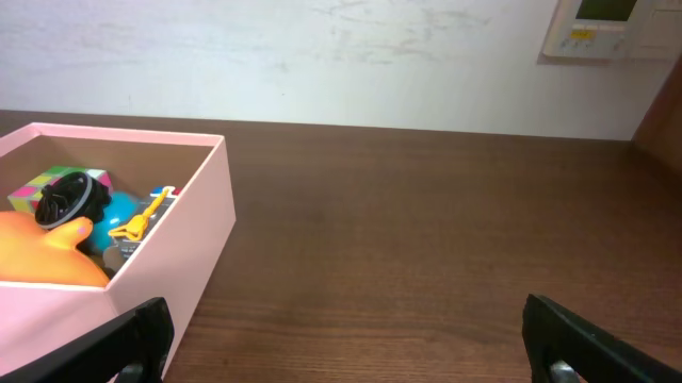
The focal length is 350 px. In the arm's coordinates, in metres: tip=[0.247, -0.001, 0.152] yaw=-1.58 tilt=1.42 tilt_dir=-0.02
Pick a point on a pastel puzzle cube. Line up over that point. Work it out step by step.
Pastel puzzle cube: pixel (25, 198)
Spot straight below the gripper: below the image
Gap right in the image ≈ -0.272 m
Gap up in the image ≈ 0.186 m
Image right, in the arm's axes = (cos(yaw), sin(yaw)) = (cos(-1.58), sin(-1.58)) = (-0.009, -1.000)
Image up, in the arm's axes = (-sin(yaw), cos(yaw)) = (1.000, -0.009)
Move = gap right × image right + gap up × image up = -0.272 × (-0.009, -1.000) + 0.186 × (1.000, -0.009) = (0.188, 0.270) m
New position = tip + move = (0.247, -0.001) + (0.188, 0.270) = (0.435, 0.269) m
Length of the move = √(0.188² + 0.270²) = 0.329 m
Already lined up (within 0.02 m)? 0.329 ≥ 0.02, so no
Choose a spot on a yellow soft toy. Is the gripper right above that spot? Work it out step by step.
Yellow soft toy: pixel (41, 259)
Spot straight below the gripper: below the image
Gap right in the image ≈ -0.201 m
Gap up in the image ≈ 0.110 m
Image right, in the arm's axes = (cos(yaw), sin(yaw)) = (cos(-1.58), sin(-1.58)) = (-0.009, -1.000)
Image up, in the arm's axes = (-sin(yaw), cos(yaw)) = (1.000, -0.009)
Move = gap right × image right + gap up × image up = -0.201 × (-0.009, -1.000) + 0.110 × (1.000, -0.009) = (0.112, 0.200) m
New position = tip + move = (0.247, -0.001) + (0.112, 0.200) = (0.359, 0.199) m
Length of the move = √(0.112² + 0.200²) = 0.229 m
Lined up (within 0.02 m)? 0.229 ≥ 0.02, so no
